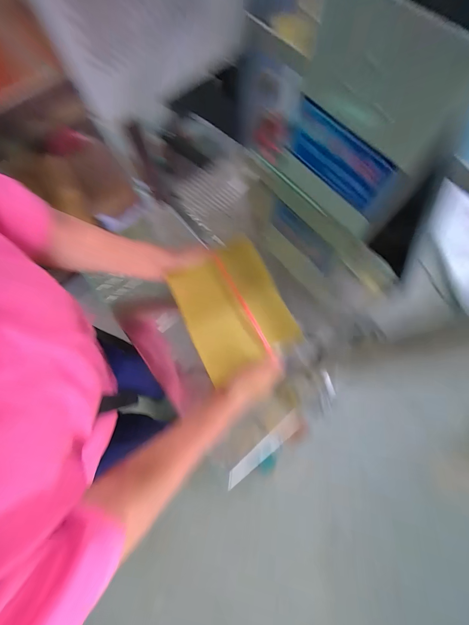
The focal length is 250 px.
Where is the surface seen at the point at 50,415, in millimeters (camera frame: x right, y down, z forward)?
(-164, 92, 223)

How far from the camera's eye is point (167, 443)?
326 mm

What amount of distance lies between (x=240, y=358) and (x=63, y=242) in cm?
31.1

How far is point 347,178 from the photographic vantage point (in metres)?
0.50

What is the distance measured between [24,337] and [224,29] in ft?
2.58

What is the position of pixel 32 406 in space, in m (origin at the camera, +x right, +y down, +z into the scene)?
(-0.165, 0.077, 0.205)

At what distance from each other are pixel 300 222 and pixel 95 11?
1.852 ft

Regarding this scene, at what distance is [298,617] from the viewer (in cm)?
148.5

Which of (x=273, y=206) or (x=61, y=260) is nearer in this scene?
(x=61, y=260)

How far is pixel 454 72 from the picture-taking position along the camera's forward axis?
12.20 inches

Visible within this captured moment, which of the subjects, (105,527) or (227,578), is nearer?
(105,527)

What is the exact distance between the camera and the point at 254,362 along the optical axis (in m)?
0.39

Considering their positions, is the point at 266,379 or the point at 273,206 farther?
the point at 273,206

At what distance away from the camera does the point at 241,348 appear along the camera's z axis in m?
0.40

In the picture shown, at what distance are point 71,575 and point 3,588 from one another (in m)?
0.06

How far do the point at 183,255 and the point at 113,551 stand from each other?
381 millimetres

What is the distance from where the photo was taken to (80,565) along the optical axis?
0.21 meters

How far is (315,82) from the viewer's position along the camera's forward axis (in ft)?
2.63

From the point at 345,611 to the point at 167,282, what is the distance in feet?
6.12

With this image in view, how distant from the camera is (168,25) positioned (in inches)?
25.39

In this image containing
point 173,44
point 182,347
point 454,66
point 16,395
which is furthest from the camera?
point 182,347

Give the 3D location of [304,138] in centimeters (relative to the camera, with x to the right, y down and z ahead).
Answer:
(14.0, -34.8, 50.1)

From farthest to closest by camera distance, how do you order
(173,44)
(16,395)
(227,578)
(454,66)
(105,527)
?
(227,578)
(173,44)
(454,66)
(105,527)
(16,395)
